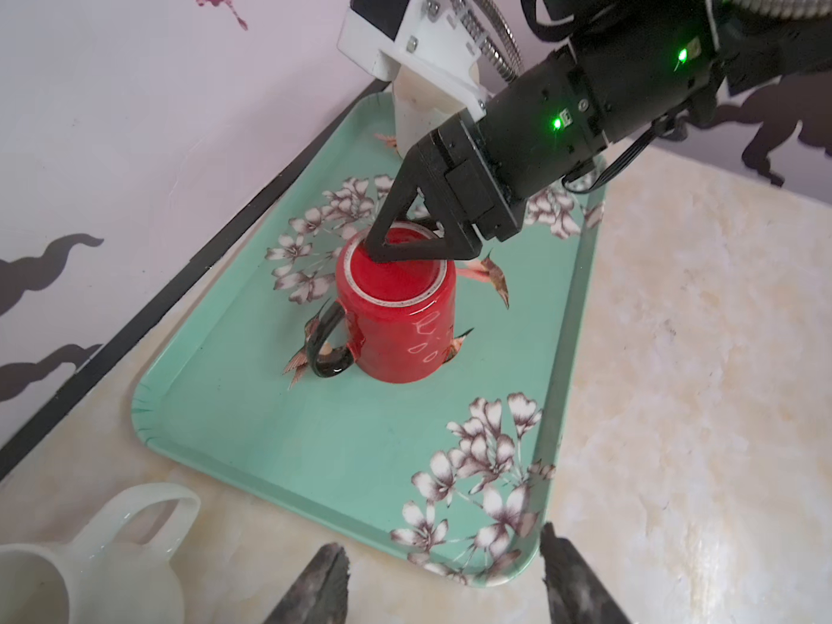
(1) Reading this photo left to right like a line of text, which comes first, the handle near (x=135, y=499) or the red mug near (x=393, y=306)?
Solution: the handle
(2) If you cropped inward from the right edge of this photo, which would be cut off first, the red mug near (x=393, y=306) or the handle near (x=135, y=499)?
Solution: the red mug
